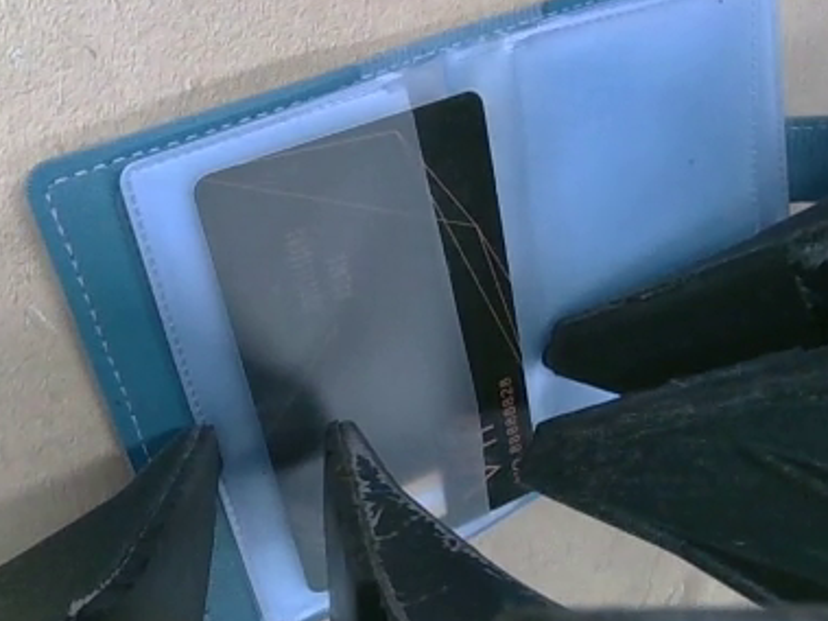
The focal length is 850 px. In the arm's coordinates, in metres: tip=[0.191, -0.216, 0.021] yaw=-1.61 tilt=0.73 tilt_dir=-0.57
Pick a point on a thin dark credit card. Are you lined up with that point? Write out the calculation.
Thin dark credit card: pixel (355, 241)
Going straight down, the gripper lands at: (262, 436)
Error right in the image ≈ 0.017 m
Error up in the image ≈ 0.034 m
Image right, in the arm's axes = (cos(yaw), sin(yaw)) = (cos(-1.61), sin(-1.61)) = (-0.039, -0.999)
Image up, in the arm's axes = (-sin(yaw), cos(yaw)) = (0.999, -0.039)
Move = error right × image right + error up × image up = 0.017 × (-0.039, -0.999) + 0.034 × (0.999, -0.039) = (0.033, -0.018) m
Goal = tip + move = (0.191, -0.216) + (0.033, -0.018) = (0.224, -0.234) m
Distance to move = √(0.033² + (-0.018)²) = 0.038 m
Lined up (within 0.02 m)? 0.038 ≥ 0.02, so no
